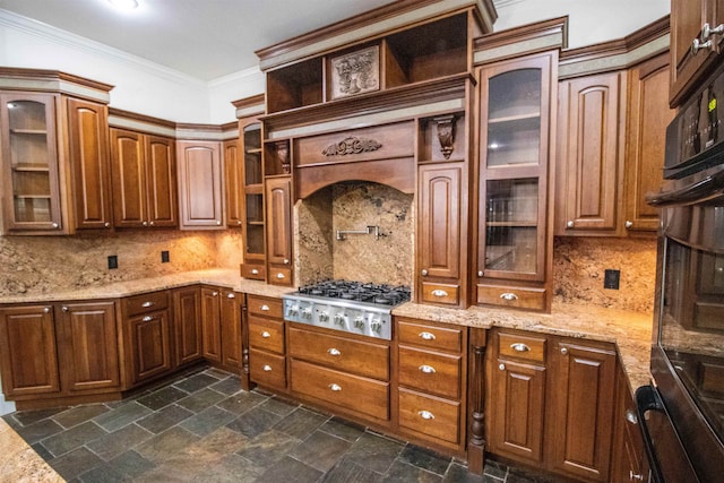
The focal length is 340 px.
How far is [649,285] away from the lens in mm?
2197

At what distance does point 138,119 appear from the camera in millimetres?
3361

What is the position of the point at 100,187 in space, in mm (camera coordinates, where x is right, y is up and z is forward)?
(-2318, 481, 3047)

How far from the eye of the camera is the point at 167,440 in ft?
8.11

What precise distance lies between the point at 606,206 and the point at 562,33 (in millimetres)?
1060

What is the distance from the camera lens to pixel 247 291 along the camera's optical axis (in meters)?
3.05

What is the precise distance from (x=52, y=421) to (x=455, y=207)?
11.5ft

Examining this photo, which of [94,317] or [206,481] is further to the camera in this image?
[94,317]

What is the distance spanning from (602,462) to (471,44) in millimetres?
2566

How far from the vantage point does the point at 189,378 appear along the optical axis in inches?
136

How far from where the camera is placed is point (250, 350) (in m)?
3.11

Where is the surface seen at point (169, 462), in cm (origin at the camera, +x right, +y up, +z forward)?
(-126, -145, 226)

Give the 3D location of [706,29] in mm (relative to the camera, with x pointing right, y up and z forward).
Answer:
(786, 482, 785)

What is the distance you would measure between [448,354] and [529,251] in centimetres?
85

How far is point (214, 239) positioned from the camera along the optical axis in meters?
4.29

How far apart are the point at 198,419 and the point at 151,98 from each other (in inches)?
129

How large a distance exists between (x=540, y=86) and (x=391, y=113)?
97 centimetres

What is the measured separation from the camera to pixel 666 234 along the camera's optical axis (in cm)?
99

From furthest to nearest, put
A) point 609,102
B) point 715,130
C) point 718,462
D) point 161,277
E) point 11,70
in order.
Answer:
point 161,277, point 11,70, point 609,102, point 715,130, point 718,462

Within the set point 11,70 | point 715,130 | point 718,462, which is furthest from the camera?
point 11,70

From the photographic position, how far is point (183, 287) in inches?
136

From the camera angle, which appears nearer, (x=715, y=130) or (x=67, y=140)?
(x=715, y=130)

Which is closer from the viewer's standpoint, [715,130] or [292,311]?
[715,130]
